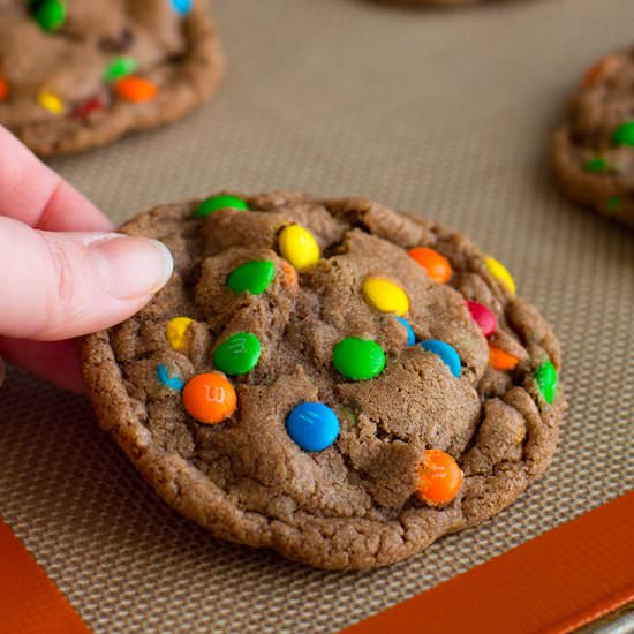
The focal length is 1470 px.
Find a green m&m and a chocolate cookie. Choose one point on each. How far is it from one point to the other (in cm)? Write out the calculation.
Green m&m: pixel (359, 357), depth ≈ 26.0 cm
Chocolate cookie: pixel (329, 379), depth ≈ 26.1 cm
Difference across the image ≈ 0.7 cm
Depth difference = 26.1 − 26.0 = 0.1 cm
Distance = √(difference across the image² + depth difference²) = √(0.7² + 0.1²) = 0.7 cm
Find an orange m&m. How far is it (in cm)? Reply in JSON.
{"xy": [210, 398], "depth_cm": 25.2}
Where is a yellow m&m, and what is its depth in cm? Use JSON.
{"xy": [385, 295], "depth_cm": 27.0}
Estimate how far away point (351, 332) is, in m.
0.266
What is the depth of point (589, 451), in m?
0.284
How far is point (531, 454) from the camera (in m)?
0.265
